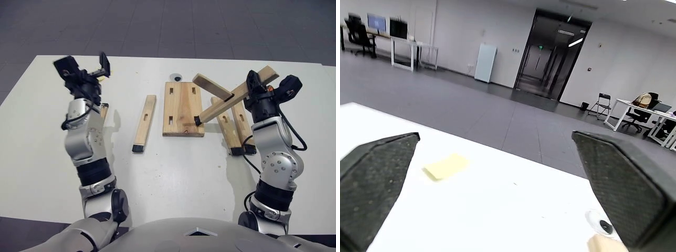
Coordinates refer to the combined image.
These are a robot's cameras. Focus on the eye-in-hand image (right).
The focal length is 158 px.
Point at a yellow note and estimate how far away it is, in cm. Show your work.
Location: (446, 165)
Opposite edges: (427, 175), (466, 159)
Apparent span = √((466 - 427)² + (175 - 159)²) = 42 px
Physical span ≈ 9.5 cm
Distance from the camera = focal length · physical span / apparent span = 158 · 9.5 / 42 = 35.7 cm
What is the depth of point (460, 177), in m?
0.33
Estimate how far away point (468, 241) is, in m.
0.22
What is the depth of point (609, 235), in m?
0.30
